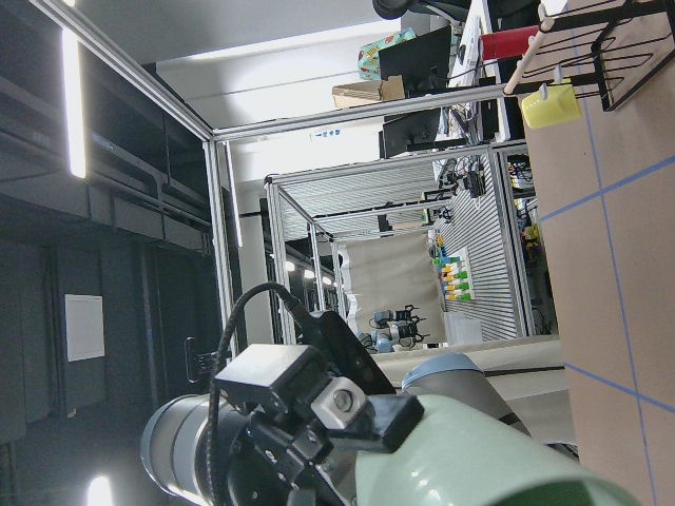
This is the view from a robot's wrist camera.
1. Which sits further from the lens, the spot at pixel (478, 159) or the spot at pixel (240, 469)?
the spot at pixel (478, 159)
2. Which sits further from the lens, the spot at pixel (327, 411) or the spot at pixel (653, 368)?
the spot at pixel (653, 368)
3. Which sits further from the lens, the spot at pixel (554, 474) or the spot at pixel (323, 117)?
the spot at pixel (323, 117)
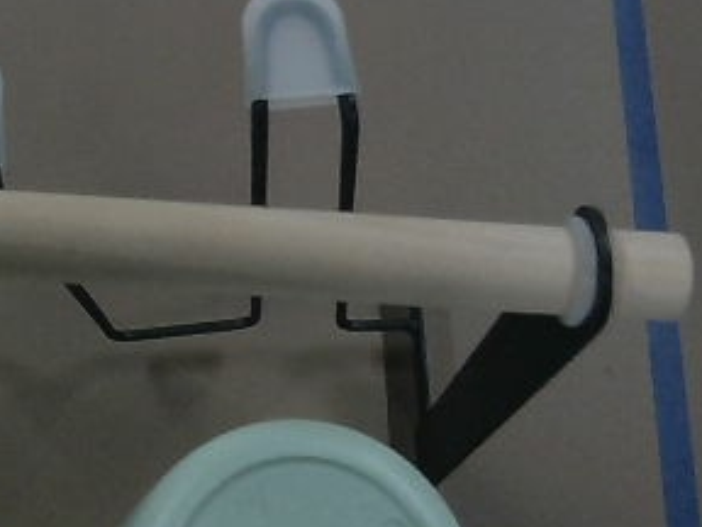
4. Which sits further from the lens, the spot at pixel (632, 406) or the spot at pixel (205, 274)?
the spot at pixel (632, 406)
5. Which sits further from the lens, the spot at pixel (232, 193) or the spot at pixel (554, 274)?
the spot at pixel (232, 193)
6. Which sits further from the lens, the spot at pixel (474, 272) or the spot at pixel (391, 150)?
the spot at pixel (391, 150)
